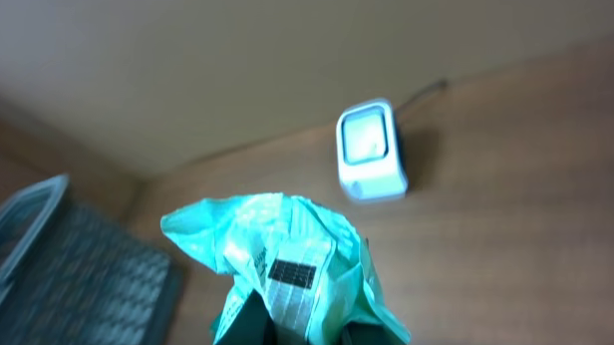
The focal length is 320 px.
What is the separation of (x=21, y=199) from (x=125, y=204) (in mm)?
404

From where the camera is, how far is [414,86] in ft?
1.806

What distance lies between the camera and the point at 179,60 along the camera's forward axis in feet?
1.904

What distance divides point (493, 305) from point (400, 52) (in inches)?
14.44

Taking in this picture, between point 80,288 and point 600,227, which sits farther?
point 80,288

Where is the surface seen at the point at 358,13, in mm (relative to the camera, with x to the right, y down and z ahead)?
(73, -225, 454)

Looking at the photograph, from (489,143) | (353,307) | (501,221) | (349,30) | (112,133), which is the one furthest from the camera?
(112,133)

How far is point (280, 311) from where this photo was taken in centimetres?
7.0

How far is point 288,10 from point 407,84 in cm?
23.0

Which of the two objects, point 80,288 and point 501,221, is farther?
point 80,288

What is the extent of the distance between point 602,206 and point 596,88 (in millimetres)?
167

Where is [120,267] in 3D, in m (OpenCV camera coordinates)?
(-0.314, 0.160, 0.541)

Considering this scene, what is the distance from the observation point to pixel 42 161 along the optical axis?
839 millimetres

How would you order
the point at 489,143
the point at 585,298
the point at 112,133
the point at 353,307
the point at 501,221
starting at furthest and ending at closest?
the point at 112,133
the point at 489,143
the point at 501,221
the point at 585,298
the point at 353,307

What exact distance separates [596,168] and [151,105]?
76.2 centimetres

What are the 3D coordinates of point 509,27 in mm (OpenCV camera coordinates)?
(278, -199, 436)

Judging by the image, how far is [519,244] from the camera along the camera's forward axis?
36.0 centimetres

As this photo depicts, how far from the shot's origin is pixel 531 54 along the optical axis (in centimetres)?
46.3

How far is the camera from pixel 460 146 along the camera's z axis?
1.536 feet

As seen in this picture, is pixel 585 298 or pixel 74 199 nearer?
pixel 585 298

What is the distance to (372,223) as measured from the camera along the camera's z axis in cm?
47.9

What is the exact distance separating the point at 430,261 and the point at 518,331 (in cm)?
11.2

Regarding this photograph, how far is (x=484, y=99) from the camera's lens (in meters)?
0.486
